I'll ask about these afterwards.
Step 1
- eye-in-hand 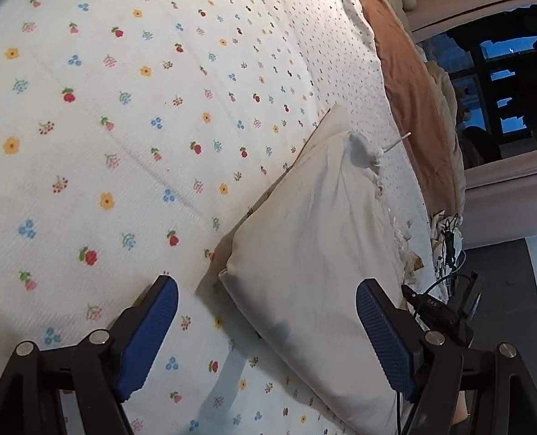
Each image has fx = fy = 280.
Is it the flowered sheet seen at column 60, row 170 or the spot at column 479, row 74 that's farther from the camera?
spot at column 479, row 74

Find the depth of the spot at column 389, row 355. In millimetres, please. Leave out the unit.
79

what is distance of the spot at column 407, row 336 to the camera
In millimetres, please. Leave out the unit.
75

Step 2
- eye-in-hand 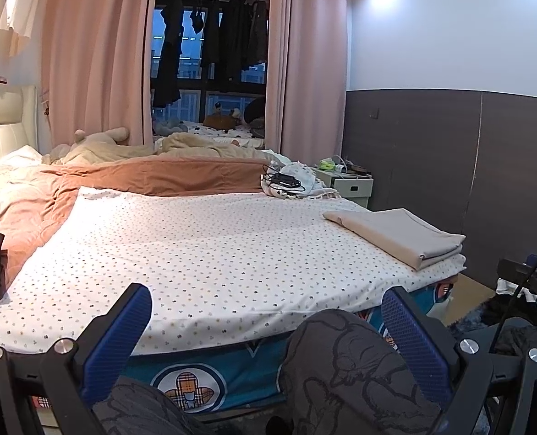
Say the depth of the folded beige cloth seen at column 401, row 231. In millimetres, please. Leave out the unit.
747

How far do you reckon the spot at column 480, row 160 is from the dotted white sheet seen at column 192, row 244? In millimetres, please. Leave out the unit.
1534

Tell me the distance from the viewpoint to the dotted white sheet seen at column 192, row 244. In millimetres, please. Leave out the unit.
774

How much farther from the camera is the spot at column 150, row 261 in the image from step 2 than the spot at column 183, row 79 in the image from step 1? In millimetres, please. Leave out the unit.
520

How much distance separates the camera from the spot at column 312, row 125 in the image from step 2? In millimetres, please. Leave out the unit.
2193

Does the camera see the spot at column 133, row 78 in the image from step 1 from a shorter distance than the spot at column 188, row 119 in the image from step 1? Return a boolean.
True

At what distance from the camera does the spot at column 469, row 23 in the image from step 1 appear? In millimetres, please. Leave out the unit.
1173

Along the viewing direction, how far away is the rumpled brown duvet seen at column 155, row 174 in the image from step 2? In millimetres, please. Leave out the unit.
1238

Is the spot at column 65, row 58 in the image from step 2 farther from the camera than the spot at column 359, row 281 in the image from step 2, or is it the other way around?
spot at column 65, row 58 in the image from step 2

